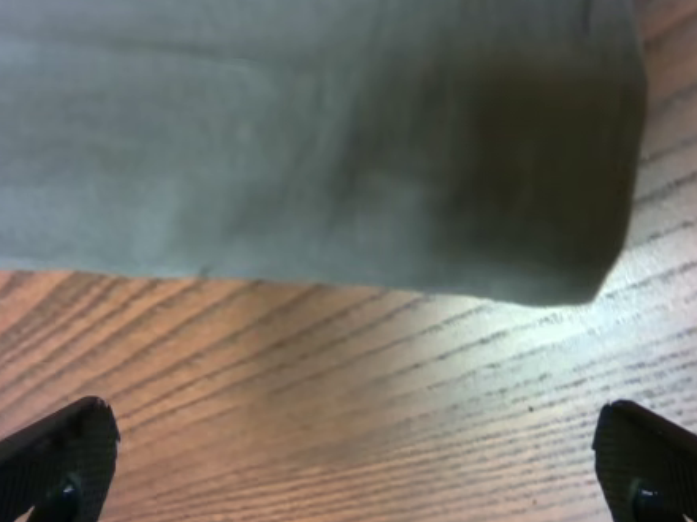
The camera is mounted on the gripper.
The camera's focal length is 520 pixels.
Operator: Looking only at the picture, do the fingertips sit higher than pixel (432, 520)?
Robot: Yes.
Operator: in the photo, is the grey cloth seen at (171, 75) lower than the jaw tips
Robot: No.
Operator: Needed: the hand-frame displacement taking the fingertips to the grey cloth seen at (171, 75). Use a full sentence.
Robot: Your fingertips get to the grey cloth seen at (171, 75) if you move the hand 43 mm left, 56 mm up and 54 mm forward.
